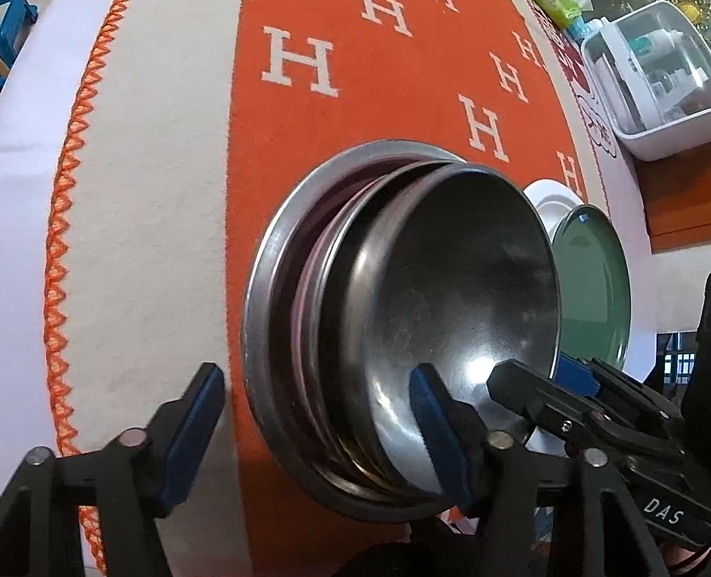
Is the wide steel plate located at (258, 293) nearer to the camera than the orange H-patterned cloth located at (345, 84), or the other way round?
=> the wide steel plate
Of the point at (574, 401) and the point at (432, 121), is the latter farther from the camera?
=> yes
Can you tell me which is farther away, the point at (136, 270) or the point at (128, 454)?
=> the point at (136, 270)
How far back from the lens is the point at (63, 142)?
=> 0.103 m
What's the distance to the point at (94, 76) from the camera position?
=> 0.109 m
Depth of the point at (510, 519) from the viewer?
=> 0.052 m
